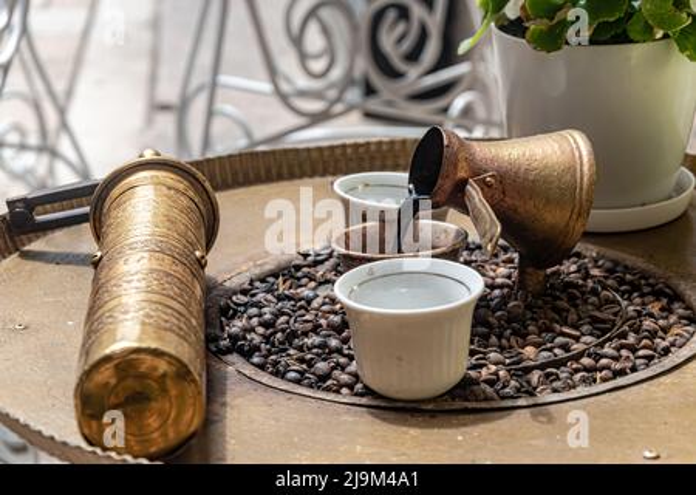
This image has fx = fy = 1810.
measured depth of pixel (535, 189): 81 centimeters.
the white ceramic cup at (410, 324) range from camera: 73 centimeters.
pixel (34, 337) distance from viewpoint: 82 centimeters.
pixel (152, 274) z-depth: 74 centimeters.
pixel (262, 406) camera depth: 76 centimeters.
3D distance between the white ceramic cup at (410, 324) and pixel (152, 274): 11 centimeters.
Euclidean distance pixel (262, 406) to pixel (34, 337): 13 centimeters.
